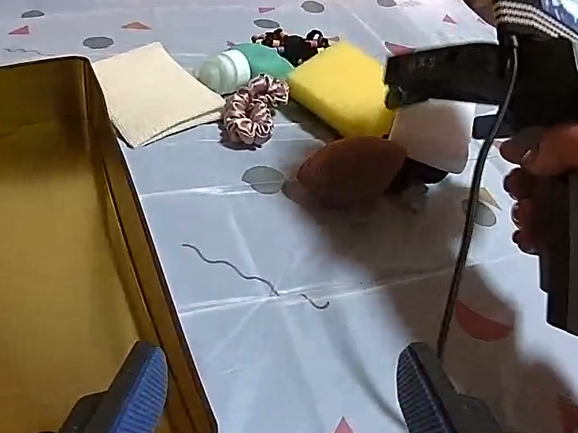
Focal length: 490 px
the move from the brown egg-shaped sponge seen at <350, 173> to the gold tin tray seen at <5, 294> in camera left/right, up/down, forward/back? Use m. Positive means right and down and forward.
-0.184, 0.067, -0.085
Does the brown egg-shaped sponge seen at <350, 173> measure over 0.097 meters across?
no
